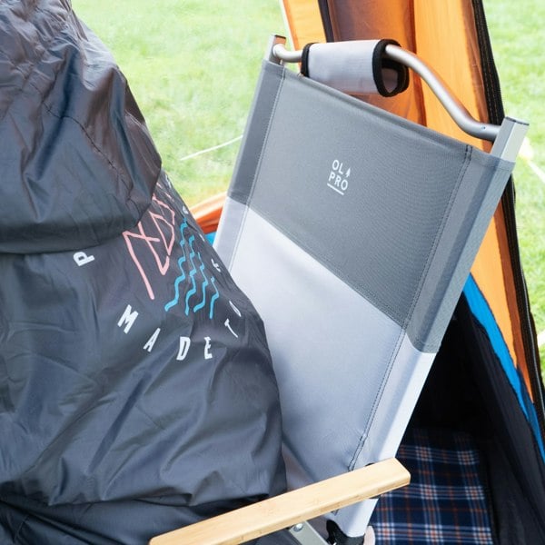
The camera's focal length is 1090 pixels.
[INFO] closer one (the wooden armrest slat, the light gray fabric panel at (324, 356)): The wooden armrest slat
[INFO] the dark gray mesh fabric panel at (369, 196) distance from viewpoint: 150 cm
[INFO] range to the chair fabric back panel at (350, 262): 153 cm
